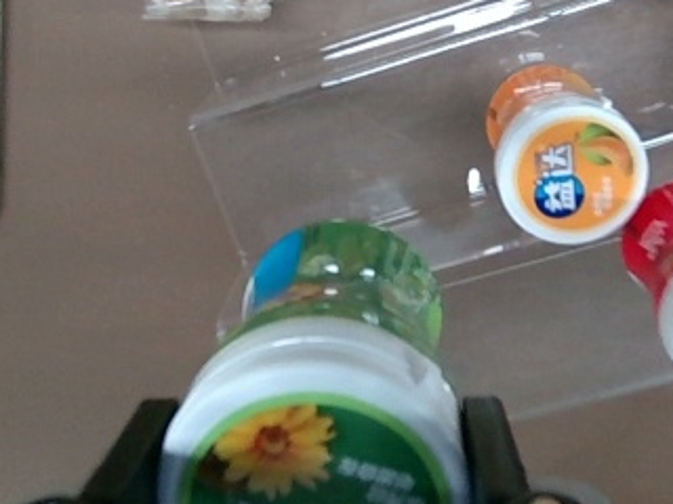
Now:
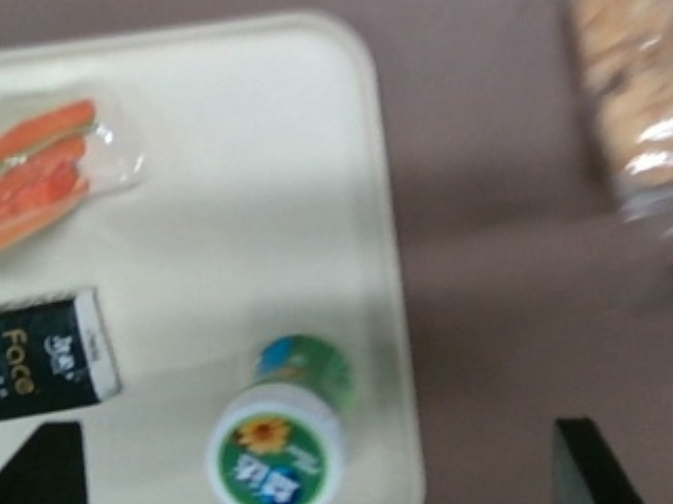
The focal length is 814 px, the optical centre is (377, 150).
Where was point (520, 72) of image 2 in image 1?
out of view
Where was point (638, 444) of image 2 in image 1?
[172, 218]
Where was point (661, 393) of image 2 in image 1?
[197, 182]
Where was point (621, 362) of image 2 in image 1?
[170, 149]
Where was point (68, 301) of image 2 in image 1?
out of view
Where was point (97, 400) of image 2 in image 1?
out of view
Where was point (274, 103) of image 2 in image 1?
out of view
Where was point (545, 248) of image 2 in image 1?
[126, 40]
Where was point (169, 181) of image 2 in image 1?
out of view
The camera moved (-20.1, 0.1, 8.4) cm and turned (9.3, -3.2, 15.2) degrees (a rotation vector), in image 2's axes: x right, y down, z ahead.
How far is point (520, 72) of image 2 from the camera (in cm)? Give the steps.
In image 1: out of view, so can't triangulate
Depth by eye ~ 38.1 cm
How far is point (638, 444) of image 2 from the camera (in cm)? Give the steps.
In image 1: (172, 218)
Lens distortion: small
Corrected for the turn = (172, 218) rotated by (-9.3, 3.2, -15.2) degrees = (257, 398)
Shift in x = 257 - 638 = -381 px
Pixels from centre = 257 - 377 = -120 px
Depth = (focal length * move right - pixels from centre * move ahead) / shift = (814 * (-20.1) - (-120) * 8.4) / (-381) = (-16361.4 - (-1008)) / (-381) = -15353.4 / (-381) = 40.3 cm
